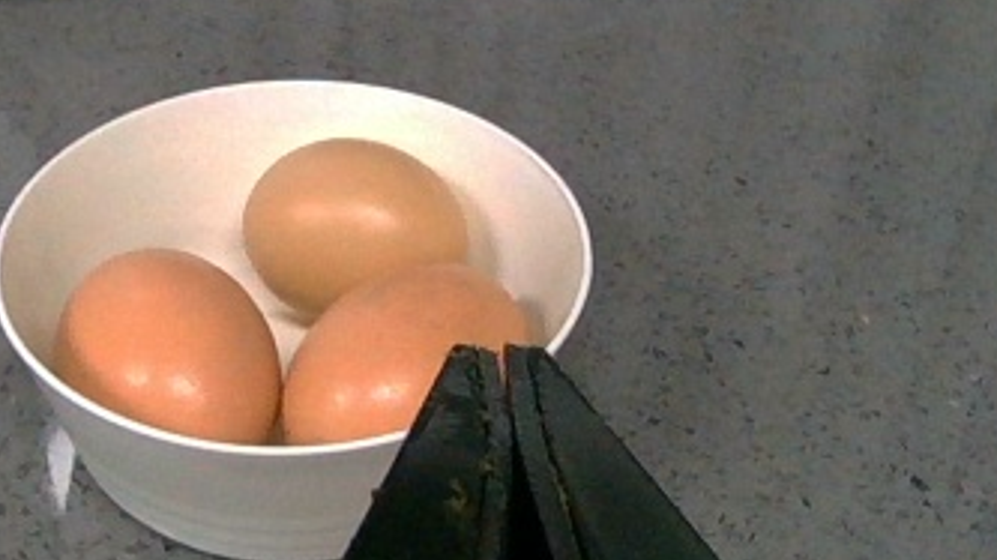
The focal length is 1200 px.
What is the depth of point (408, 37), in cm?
41.7
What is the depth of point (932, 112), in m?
0.382
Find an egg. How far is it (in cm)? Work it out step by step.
Position in the image: (163, 339)
Endpoints: (67, 305), (280, 376)
Apparent size = √((280 - 67)² + (376 - 305)²) = 225 px
True size ≈ 4.4 cm
Distance from the camera = focal length · true size / apparent size = 1200 · 4.4 / 225 = 23.5 cm
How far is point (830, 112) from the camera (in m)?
0.380
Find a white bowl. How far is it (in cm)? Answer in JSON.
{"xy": [154, 181], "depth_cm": 28.0}
